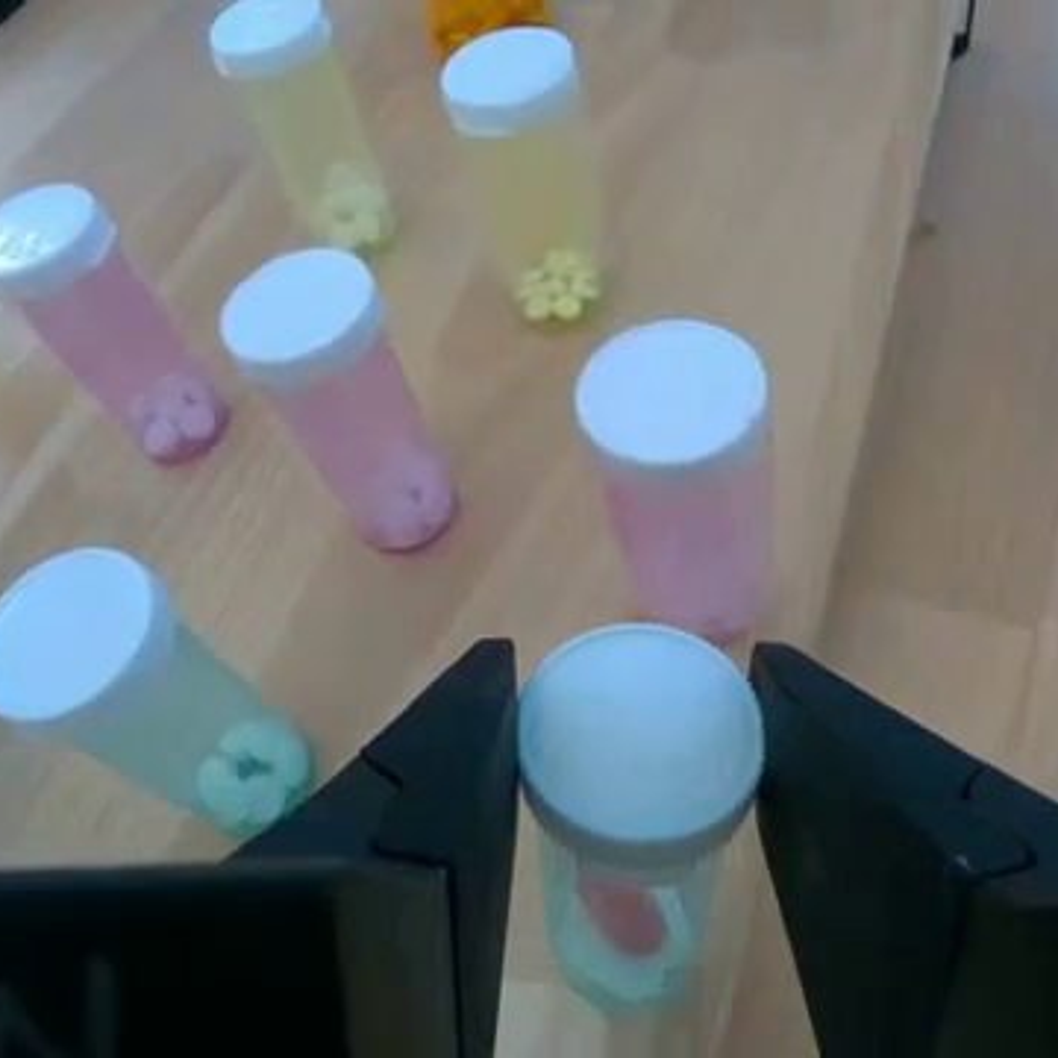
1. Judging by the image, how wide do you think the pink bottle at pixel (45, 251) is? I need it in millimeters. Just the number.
23
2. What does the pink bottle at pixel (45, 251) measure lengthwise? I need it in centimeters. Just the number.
7
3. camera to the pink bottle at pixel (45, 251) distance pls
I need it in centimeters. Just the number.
18
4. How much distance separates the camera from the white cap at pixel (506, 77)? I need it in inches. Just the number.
7
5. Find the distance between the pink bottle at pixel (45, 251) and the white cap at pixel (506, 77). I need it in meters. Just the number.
0.09
